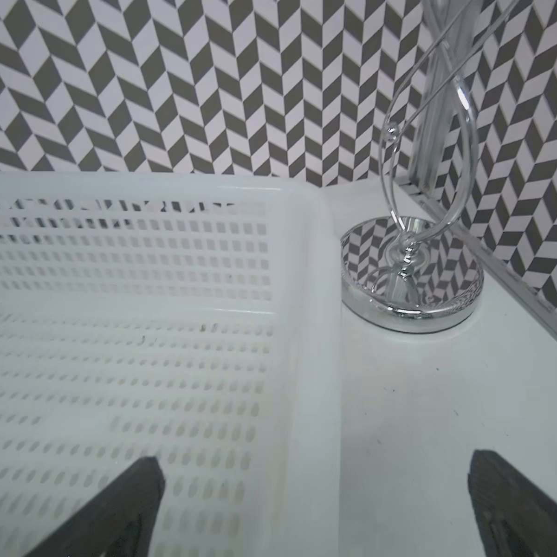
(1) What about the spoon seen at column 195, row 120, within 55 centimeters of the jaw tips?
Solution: The camera can't see the spoon from here.
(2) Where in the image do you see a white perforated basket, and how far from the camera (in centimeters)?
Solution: column 69, row 338, 27 centimeters
